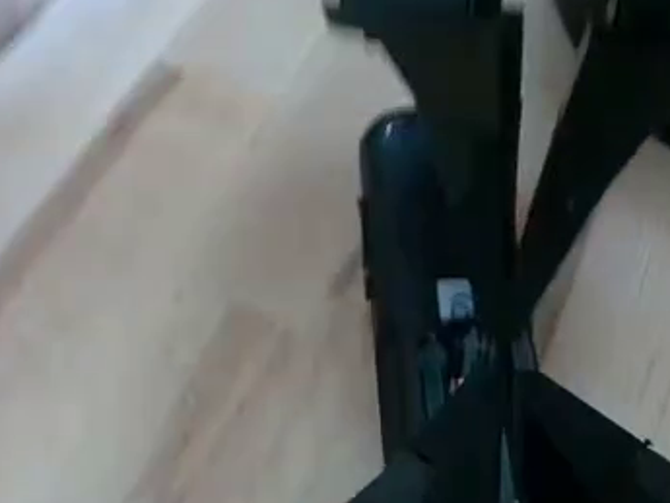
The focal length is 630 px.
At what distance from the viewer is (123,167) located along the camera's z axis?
8.32 inches

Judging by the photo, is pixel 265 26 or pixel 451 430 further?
pixel 265 26

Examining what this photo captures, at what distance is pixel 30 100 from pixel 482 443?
205 millimetres

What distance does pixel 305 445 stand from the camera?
0.531 ft

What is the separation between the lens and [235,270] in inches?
7.46

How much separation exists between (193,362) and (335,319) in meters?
0.039

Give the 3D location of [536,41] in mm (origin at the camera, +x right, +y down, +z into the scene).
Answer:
(72, -75, 219)

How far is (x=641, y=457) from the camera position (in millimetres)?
65

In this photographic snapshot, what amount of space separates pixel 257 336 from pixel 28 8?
15.1 centimetres

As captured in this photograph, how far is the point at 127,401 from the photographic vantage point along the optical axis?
0.174 metres

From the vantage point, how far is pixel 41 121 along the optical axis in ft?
0.730

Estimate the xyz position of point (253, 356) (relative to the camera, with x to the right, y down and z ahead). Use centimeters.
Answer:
(-2.1, 2.9, 17.6)

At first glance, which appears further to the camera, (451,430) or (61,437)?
(61,437)

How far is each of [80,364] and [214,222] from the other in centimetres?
5.3

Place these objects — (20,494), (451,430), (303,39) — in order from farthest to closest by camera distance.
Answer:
(303,39)
(20,494)
(451,430)

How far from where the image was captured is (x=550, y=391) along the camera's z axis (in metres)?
0.087

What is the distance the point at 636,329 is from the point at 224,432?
4.54 inches

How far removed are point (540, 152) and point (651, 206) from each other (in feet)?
0.129

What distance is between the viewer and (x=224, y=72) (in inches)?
8.96

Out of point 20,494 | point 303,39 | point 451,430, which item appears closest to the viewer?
point 451,430

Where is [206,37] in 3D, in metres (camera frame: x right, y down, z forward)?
(-0.043, -0.074, 0.235)

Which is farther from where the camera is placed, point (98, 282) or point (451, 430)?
point (98, 282)

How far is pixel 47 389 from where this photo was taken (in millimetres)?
178
